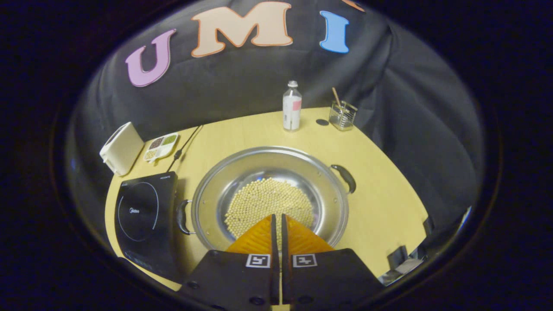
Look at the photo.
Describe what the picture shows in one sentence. A gripper with orange fingers reaches toward a wide metal pan of small pale beads or beans on a table, with a black cooktop, a bottle and other items around it and large letters on a dark cloth behind.
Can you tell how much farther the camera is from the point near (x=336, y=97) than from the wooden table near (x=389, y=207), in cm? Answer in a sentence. Measured from the camera, the point near (x=336, y=97) sits behind the wooden table near (x=389, y=207) by 21 cm.
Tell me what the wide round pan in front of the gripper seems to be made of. Shiny metal, likely stainless steel
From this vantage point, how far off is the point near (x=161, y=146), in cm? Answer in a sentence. In this image, the depth of the point near (x=161, y=146) is roughly 40 cm.
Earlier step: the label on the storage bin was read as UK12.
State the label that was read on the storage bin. UK12
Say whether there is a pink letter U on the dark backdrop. Yes, at the upper left
